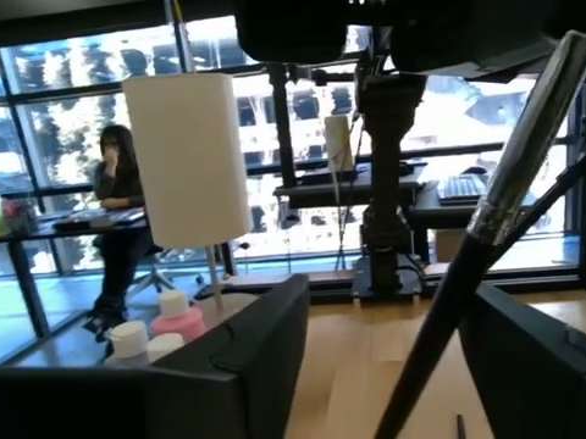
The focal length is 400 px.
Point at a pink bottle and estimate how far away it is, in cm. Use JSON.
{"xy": [178, 321], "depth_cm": 40.2}
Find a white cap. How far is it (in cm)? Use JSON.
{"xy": [130, 333], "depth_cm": 34.0}
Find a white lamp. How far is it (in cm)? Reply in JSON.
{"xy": [182, 105], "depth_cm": 54.6}
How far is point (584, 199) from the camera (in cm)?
65.4
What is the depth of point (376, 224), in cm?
66.7
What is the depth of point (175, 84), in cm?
53.6
